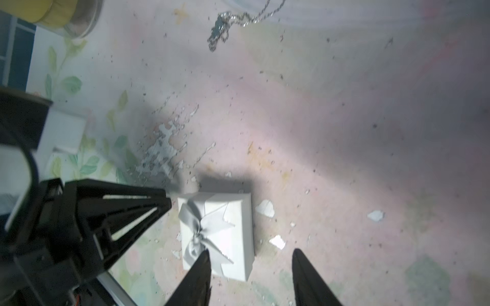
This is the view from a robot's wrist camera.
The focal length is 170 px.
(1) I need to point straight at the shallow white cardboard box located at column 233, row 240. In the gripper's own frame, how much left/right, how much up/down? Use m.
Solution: 0.014 m left / 0.048 m down.
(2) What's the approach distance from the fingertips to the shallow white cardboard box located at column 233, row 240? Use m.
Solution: Around 0.050 m.
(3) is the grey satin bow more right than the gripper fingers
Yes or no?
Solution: No.
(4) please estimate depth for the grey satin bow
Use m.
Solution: Around 0.165 m.
